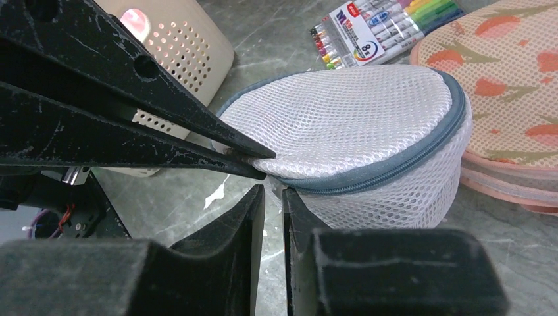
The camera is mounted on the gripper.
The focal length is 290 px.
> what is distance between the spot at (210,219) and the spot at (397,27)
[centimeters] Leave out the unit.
30.1
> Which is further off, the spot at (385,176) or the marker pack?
marker pack
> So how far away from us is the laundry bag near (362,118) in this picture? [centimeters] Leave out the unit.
16.9
